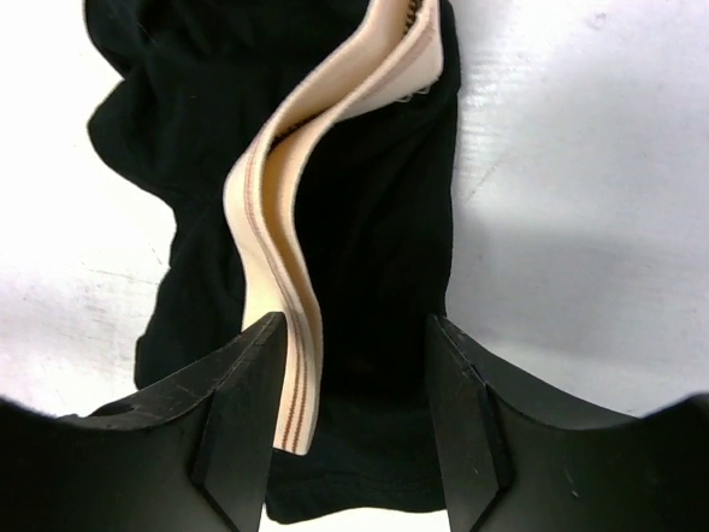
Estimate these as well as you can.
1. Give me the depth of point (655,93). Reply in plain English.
Its depth is about 142 mm.
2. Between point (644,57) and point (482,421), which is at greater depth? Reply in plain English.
Point (644,57) is further away.
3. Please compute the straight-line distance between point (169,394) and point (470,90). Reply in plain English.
Roughly 131 mm.
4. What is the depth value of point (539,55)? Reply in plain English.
148 mm.
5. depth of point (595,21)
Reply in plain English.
Approximately 141 mm.
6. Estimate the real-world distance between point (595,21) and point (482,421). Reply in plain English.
That's roughly 129 mm.
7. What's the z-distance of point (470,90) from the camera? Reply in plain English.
I'd estimate 157 mm.
